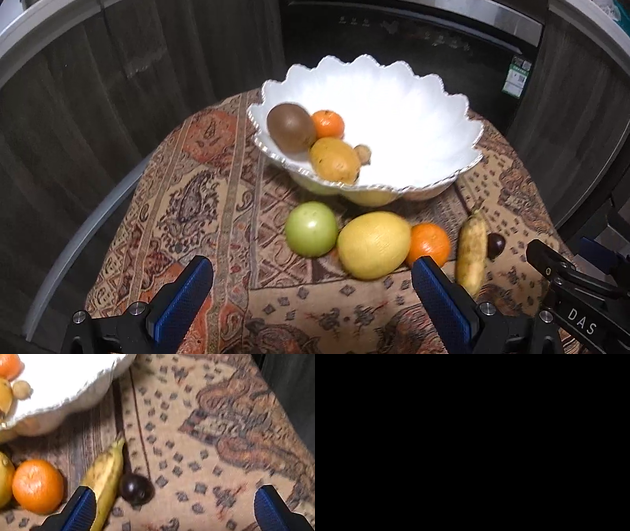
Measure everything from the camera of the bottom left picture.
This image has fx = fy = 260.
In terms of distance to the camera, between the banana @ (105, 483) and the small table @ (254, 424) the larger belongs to the small table.
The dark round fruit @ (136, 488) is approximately 0.028 m in width.
